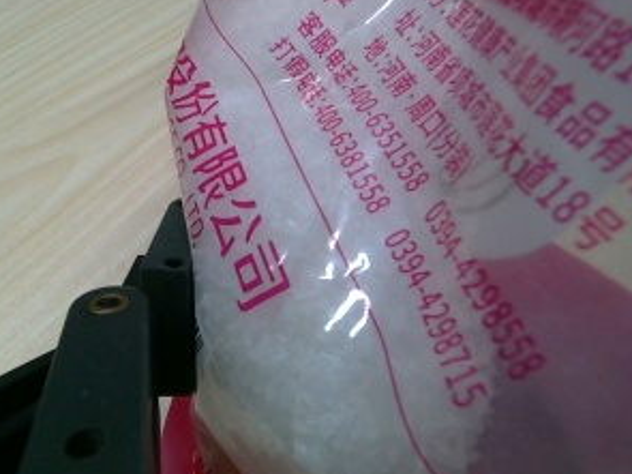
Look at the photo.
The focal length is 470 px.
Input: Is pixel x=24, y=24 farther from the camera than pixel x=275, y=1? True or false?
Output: true
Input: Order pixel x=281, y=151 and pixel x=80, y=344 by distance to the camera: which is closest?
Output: pixel x=80, y=344
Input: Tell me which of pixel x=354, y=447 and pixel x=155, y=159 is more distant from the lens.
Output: pixel x=155, y=159
